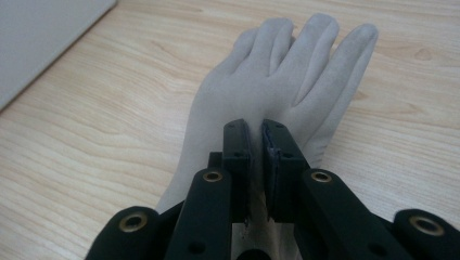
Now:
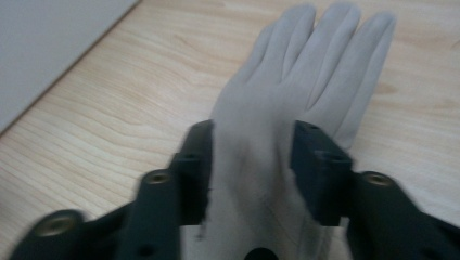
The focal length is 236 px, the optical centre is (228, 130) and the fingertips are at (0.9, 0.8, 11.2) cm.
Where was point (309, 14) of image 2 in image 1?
[288, 26]
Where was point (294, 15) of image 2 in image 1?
[276, 24]
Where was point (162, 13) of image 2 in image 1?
[138, 18]
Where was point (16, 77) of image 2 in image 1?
out of view
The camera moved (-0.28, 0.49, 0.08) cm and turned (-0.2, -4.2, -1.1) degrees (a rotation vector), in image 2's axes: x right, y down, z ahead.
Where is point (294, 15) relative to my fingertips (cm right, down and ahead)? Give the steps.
Same point in image 1: (276, 24)
Lens distortion: small
With the camera's turn undone = (276, 24) rotated by (0.2, 4.2, 1.1) degrees = (297, 22)
Shift in y = 22 - 15 = 7 px, too small to triangulate
Estimated depth ≈ 17.3 cm
Right of the camera = (x - centre x) × depth / focal length = (294 - 228) × 17.3 / 236 = 4.8 cm
Down from the camera = (y - centre y) × depth / focal length = (15 - 130) × 17.3 / 236 = -8.4 cm
From the fingertips = (right, down, depth) - fingertips = (4.8, -8.4, 17.3) - (0.9, 0.8, 11.2) = (3.9, -9.2, 6.1) cm
Is that point where the fingertips would close? no
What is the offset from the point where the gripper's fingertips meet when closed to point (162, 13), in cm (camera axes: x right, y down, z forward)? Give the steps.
Same point in image 1: (138, 18)
Lens distortion: small
With the camera's turn undone = (138, 18) rotated by (0.2, 4.2, 1.1) degrees = (159, 18)
Shift in y = 18 - 13 = 5 px, too small to triangulate
Estimated depth ≈ 24.7 cm
Right of the camera ≈ -7.0 cm
Down from the camera ≈ -12.4 cm
From the fingertips = (right, down, depth) - fingertips = (-7.0, -12.4, 24.7) - (0.9, 0.8, 11.2) = (-7.9, -13.2, 13.5) cm
Is that point where the fingertips would close? no
